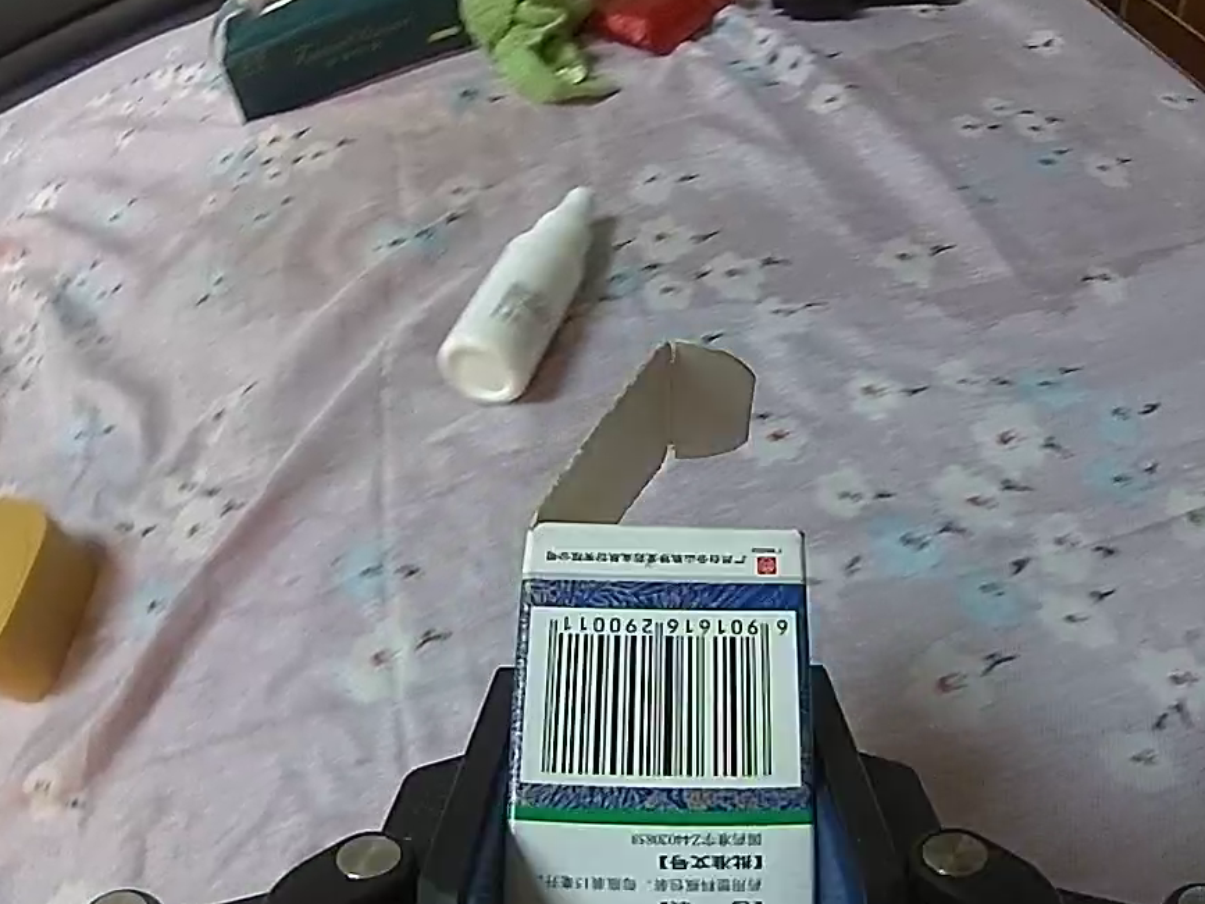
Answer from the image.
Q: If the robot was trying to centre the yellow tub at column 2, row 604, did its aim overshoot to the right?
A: Yes.
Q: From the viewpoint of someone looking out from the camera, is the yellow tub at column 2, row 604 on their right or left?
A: Left.
